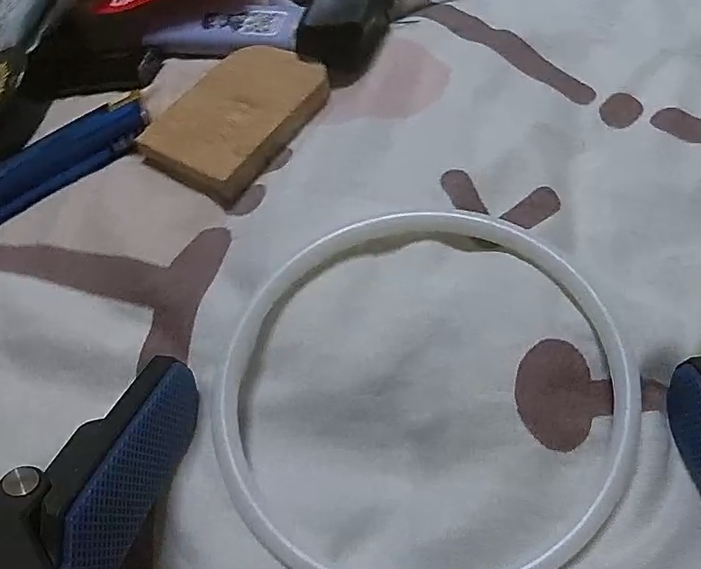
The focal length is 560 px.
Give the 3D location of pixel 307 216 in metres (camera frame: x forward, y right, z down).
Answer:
(0.134, -0.010, -0.016)

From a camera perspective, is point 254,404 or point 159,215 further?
point 159,215

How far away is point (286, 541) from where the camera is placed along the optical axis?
9.4cm

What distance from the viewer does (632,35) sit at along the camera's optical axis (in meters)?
0.154

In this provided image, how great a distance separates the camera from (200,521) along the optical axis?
98 mm

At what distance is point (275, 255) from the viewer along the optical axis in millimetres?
130

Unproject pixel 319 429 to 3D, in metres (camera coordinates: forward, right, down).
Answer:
(0.105, -0.006, 0.028)

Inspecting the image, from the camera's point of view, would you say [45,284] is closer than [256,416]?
No

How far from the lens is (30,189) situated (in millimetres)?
158

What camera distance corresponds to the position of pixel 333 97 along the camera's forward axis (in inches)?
6.22

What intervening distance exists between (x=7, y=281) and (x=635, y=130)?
0.593 feet

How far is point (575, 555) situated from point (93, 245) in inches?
5.38

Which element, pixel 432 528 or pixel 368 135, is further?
pixel 368 135

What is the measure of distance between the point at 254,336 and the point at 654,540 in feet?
0.293

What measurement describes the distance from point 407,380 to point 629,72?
0.381 ft

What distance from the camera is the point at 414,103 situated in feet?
0.494

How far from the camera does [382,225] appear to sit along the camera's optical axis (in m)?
0.127

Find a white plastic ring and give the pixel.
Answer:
[616, 349]
